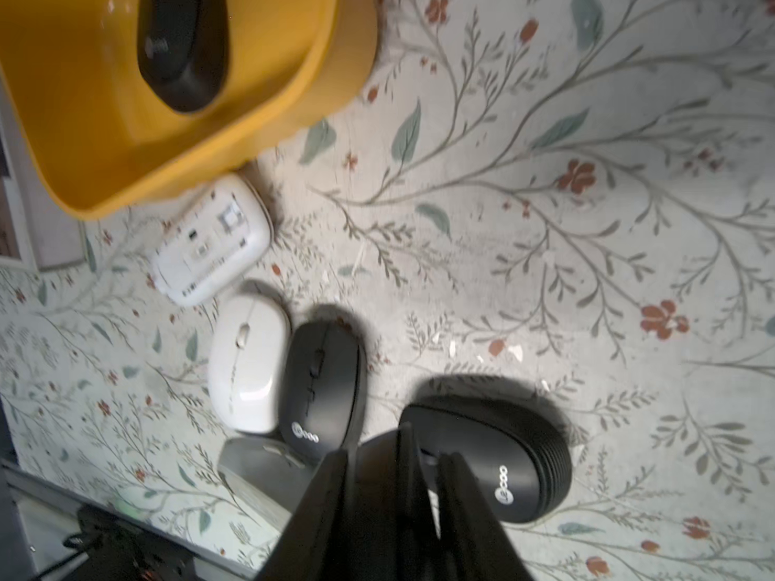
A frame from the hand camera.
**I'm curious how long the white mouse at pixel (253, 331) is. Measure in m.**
0.095

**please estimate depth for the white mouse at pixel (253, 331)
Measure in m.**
0.247

